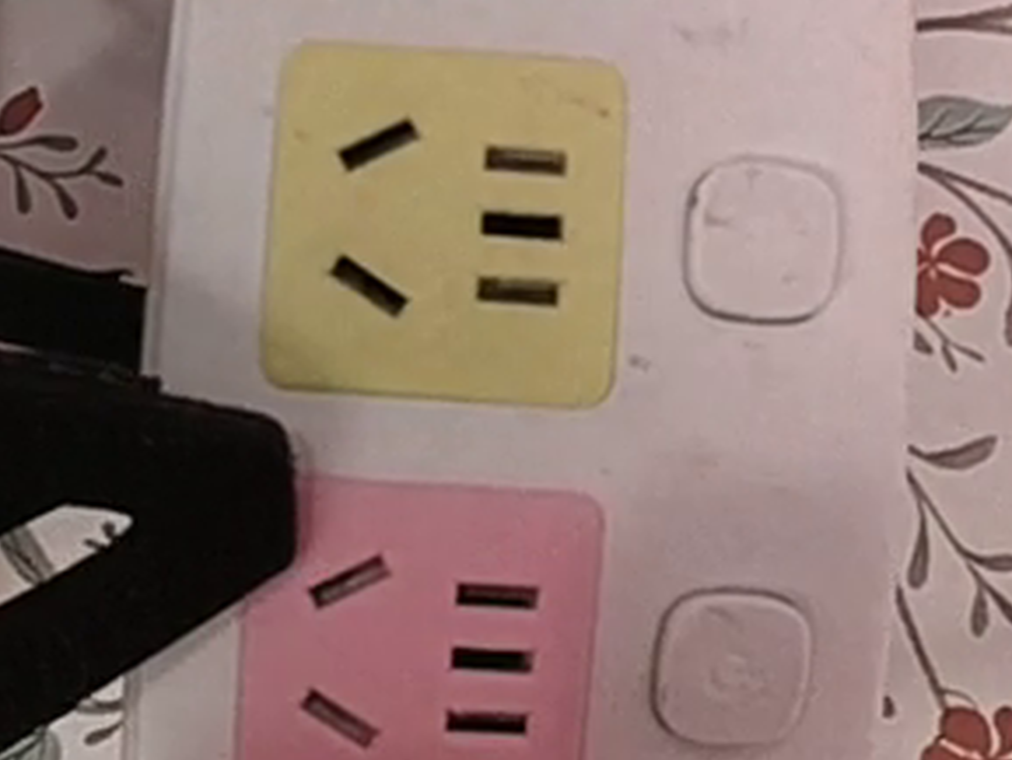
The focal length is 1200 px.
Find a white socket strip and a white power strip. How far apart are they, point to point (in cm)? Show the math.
White socket strip: pixel (744, 450), depth ~ 11.1 cm
White power strip: pixel (541, 155), depth ~ 11.3 cm
Gap across the image ~ 3.4 cm
Depth gap = 11.3 - 11.1 = 0.2 cm
Total distance = sqrt(gap across the image**2 + depth gap**2) = sqrt(3.4**2 + 0.2**2) = 3.4 cm
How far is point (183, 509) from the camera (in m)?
0.102
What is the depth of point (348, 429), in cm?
11.3
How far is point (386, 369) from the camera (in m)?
0.113
